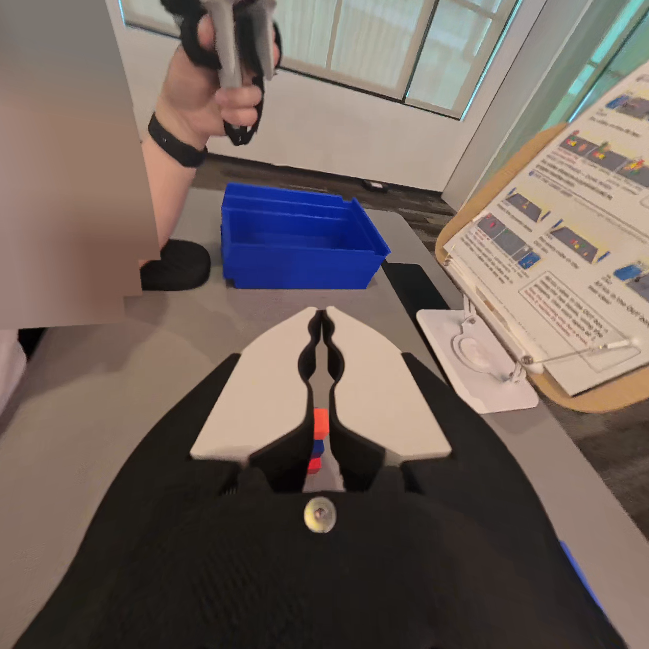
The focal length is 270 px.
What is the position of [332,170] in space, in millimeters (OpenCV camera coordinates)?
(88, -1636, 2893)

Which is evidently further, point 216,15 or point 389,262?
point 389,262

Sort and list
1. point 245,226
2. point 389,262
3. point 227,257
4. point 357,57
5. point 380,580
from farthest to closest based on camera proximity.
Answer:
point 357,57
point 389,262
point 245,226
point 227,257
point 380,580

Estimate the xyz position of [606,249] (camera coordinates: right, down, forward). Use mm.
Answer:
(318, -85, 308)

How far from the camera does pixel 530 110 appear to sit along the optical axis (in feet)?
8.58

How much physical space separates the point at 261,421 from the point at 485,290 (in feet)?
1.39

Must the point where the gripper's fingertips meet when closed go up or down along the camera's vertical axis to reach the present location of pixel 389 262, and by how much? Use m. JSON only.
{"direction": "up", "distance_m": 0.147}

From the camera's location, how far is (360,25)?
7.116ft

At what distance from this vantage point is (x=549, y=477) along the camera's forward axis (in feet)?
1.29

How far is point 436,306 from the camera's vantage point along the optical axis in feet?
1.97

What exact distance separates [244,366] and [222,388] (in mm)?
11

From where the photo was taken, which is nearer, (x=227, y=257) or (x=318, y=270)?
(x=227, y=257)

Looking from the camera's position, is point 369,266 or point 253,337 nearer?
point 253,337

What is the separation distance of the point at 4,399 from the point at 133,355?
120 mm

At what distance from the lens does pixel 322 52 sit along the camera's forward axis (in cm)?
223.4

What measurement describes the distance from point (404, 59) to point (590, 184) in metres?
3.00

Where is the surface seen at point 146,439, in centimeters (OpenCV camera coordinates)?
(-4.4, 2.9, 6.8)

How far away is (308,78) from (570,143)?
2.71 meters

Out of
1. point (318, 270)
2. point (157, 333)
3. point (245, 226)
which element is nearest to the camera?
point (157, 333)

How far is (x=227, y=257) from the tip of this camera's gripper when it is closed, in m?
0.34

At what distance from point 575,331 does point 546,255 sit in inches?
4.13

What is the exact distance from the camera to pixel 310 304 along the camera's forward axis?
0.51m

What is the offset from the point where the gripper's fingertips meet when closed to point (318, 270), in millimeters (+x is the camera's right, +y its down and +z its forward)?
(-10, -92, 352)

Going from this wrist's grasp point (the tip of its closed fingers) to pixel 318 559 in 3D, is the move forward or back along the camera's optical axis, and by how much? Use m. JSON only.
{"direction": "back", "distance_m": 0.101}

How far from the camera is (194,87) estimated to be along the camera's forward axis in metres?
0.29

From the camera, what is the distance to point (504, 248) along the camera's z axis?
1.295 ft

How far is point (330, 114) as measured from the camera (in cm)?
251.8
